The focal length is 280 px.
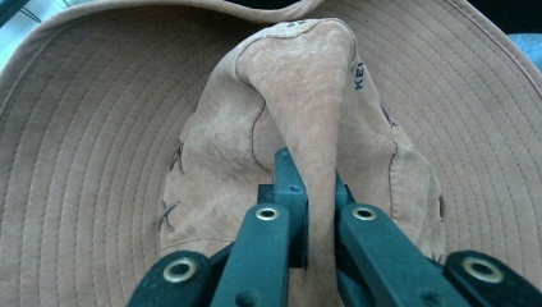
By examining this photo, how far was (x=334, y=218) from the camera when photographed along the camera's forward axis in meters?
0.084

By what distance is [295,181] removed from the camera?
90 mm

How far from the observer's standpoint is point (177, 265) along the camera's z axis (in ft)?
0.197

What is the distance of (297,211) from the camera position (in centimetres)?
8.3

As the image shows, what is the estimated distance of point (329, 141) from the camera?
8.8 cm

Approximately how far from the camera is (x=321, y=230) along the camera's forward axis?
0.269 feet

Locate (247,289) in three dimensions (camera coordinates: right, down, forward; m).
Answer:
(-0.004, 0.025, 0.051)

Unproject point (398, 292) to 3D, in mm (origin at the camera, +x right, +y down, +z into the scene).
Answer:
(23, 25, 51)

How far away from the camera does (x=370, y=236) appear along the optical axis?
0.217 feet

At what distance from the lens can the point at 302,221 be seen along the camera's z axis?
84mm

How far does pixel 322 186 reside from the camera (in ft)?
0.280
